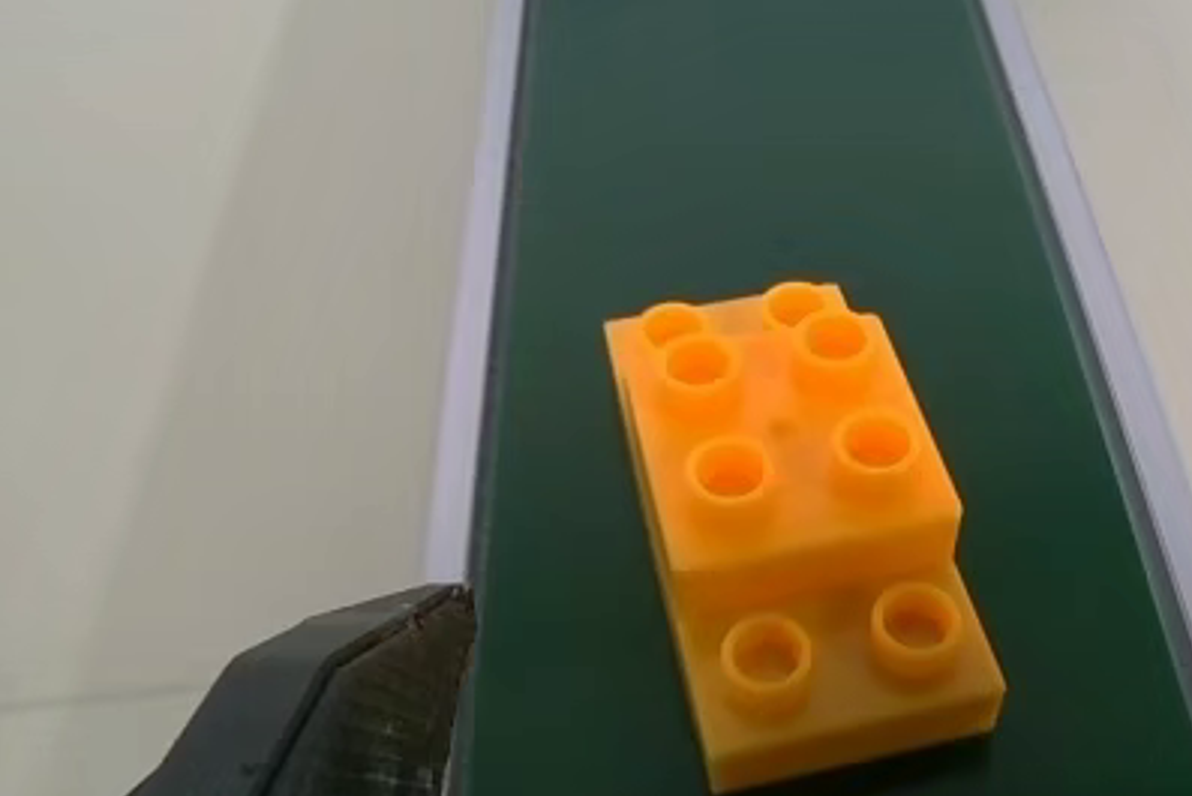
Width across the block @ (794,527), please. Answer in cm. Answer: 2.9
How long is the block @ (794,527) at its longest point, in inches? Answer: 2.0
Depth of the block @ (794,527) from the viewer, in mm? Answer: 113
